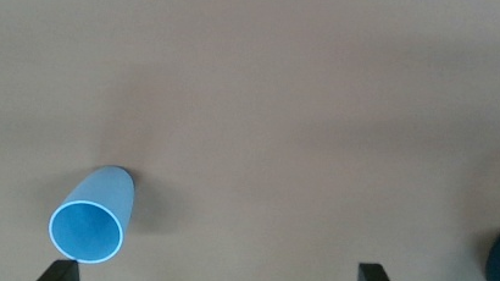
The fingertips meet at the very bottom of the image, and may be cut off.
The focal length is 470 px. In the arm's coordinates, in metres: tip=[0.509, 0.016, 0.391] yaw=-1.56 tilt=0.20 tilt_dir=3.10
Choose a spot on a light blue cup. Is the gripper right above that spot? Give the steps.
Light blue cup: at (89, 222)
Going straight down, the gripper lands at: (243, 46)
Gap right in the image: about -0.184 m
Gap up in the image: about -0.198 m
Image right, in the arm's axes = (cos(yaw), sin(yaw)) = (cos(-1.56), sin(-1.56)) = (0.011, -1.000)
Image up, in the arm's axes = (-sin(yaw), cos(yaw)) = (1.000, 0.011)
Move = gap right * image right + gap up * image up = -0.184 * (0.011, -1.000) + (-0.198) * (1.000, 0.011) = (-0.200, 0.182) m
Target = tip + move = (0.509, 0.016) + (-0.200, 0.182) = (0.309, 0.198) m
Distance to move = sqrt((-0.200)^2 + 0.182^2) = 0.270 m
Lined up (within 0.02 m)? 0.270 >= 0.02, so no
